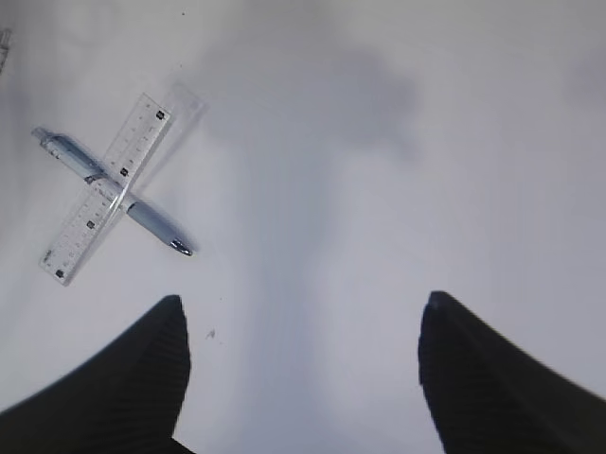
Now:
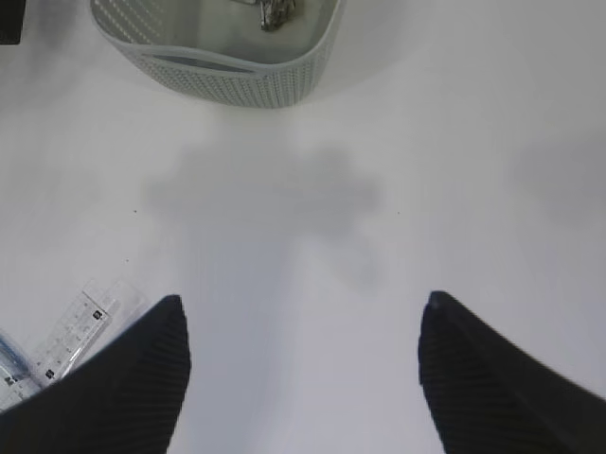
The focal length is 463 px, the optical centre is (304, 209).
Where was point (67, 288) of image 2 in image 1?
[128, 96]
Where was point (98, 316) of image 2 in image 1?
[161, 116]
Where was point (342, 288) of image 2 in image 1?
[400, 84]
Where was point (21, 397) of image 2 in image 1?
[101, 194]
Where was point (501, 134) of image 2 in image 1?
out of view
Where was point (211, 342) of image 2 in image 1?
[270, 143]
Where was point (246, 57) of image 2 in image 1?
out of view
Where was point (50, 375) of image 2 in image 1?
[125, 173]
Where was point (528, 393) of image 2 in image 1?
on the gripper
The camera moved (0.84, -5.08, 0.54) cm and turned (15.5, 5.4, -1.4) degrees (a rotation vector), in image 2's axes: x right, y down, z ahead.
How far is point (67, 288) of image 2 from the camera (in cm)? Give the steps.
Same point in image 1: (128, 96)
Lens distortion: small
With the camera's turn undone = (128, 96) rotated by (-15.5, -5.4, 1.4) degrees = (83, 217)
Shift in y = 217 - 288 = -71 px
Pixels from centre = 217 - 209 = 8 px
Depth = (focal length * move down - pixels from centre * move ahead) / shift = (463 * (-5.08) - 8 * 0.54) / (-71) = (-2352.04 - 4.32) / (-71) = -2356.36 / (-71) = 33.2 cm
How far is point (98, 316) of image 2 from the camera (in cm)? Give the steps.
Same point in image 1: (161, 116)
Lens distortion: small
With the camera's turn undone = (161, 116) rotated by (-15.5, -5.4, 1.4) degrees = (115, 238)
Shift in y = 238 - 316 = -78 px
Pixels from centre = 238 - 209 = 29 px
Depth = (focal length * move down - pixels from centre * move ahead) / shift = (463 * (-5.08) - 29 * 0.54) / (-78) = (-2352.04 - 15.66) / (-78) = -2367.7 / (-78) = 30.4 cm
